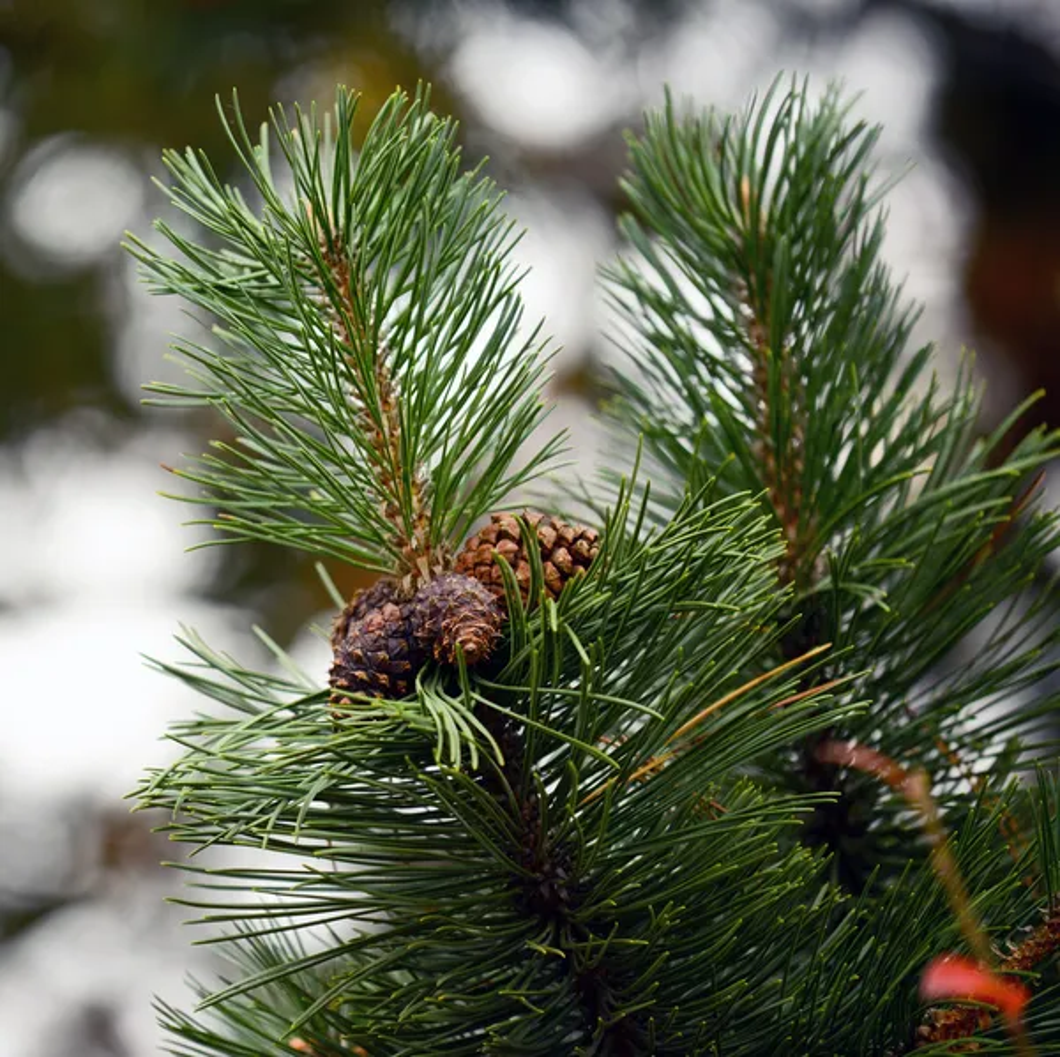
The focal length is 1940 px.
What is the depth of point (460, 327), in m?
0.604
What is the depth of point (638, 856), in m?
0.560
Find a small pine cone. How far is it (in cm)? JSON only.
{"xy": [509, 547], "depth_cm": 58.0}
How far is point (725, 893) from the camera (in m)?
0.565
